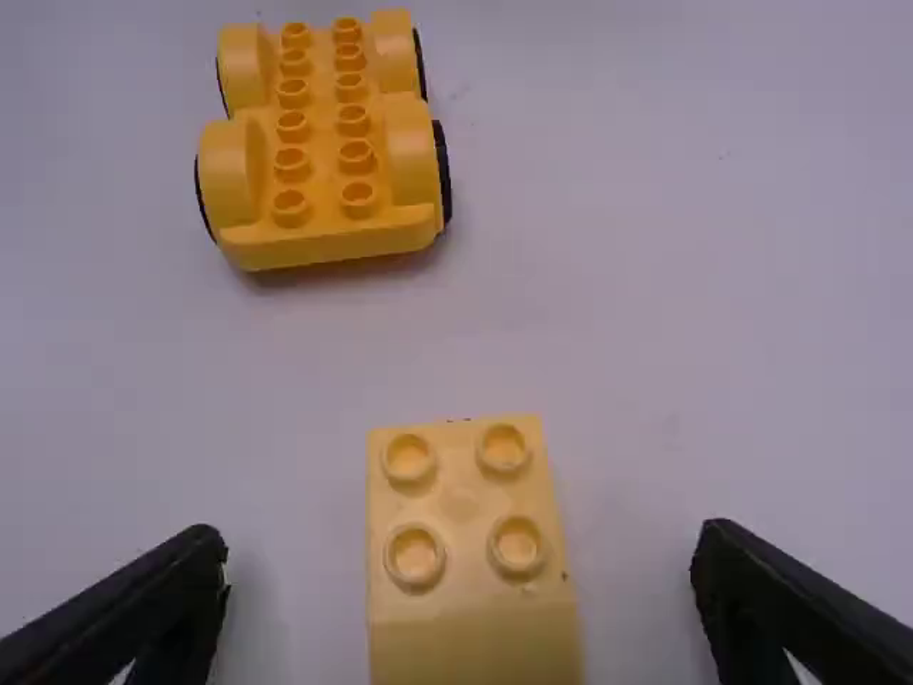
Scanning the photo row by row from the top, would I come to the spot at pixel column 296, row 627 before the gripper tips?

No.

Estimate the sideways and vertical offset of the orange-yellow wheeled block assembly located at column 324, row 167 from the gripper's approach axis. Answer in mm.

The gripper should go 35 mm left and 52 mm up.

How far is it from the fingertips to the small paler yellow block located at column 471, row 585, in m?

Something like 0.008 m.

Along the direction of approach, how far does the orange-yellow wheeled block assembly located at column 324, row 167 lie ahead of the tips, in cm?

About 7.7 cm, forward only.

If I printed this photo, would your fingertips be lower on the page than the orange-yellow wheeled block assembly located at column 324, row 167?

Yes.

